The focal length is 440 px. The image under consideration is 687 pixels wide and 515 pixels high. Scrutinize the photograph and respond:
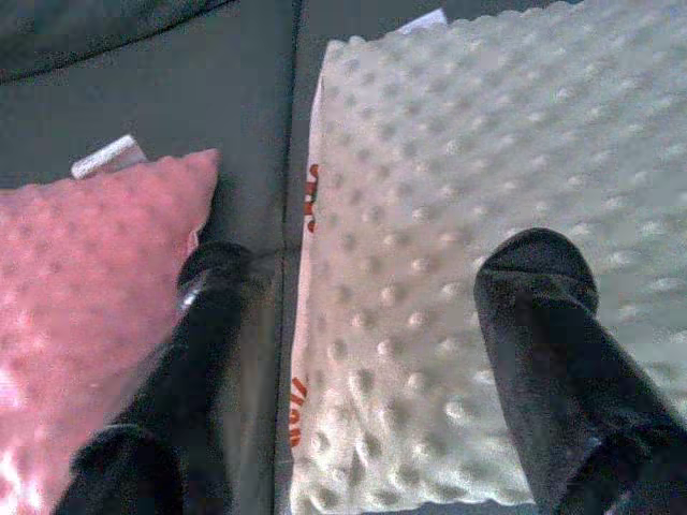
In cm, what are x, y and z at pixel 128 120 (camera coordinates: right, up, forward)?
(-20.1, 12.6, 39.4)

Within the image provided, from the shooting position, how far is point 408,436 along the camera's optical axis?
0.394 ft

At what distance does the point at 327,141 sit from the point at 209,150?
127 millimetres

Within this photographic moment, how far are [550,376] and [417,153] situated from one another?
0.447 ft

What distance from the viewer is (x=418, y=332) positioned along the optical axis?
13.8cm

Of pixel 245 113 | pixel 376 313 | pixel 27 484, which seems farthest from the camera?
pixel 245 113

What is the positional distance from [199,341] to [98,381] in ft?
0.650

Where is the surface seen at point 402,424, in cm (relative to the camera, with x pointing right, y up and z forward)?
(1.6, -4.8, 12.5)

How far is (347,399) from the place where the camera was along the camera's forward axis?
0.140 metres

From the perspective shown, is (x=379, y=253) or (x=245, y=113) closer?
(x=379, y=253)

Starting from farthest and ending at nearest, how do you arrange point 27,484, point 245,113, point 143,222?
point 245,113 > point 143,222 > point 27,484

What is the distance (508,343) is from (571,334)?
0.053 feet

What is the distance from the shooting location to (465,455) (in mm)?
116

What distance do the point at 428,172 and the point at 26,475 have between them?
230mm

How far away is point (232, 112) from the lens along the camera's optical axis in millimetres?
370

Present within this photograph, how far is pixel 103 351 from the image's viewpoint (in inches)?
9.12

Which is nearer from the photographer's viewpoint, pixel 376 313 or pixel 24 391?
pixel 376 313

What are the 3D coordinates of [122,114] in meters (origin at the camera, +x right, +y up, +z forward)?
(-0.209, 0.135, 0.401)

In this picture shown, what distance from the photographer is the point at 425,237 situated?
15.8cm

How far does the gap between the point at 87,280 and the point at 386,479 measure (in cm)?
20.8

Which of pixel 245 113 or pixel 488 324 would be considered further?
pixel 245 113

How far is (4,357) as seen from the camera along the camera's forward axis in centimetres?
22.0

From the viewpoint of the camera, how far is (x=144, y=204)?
278 mm
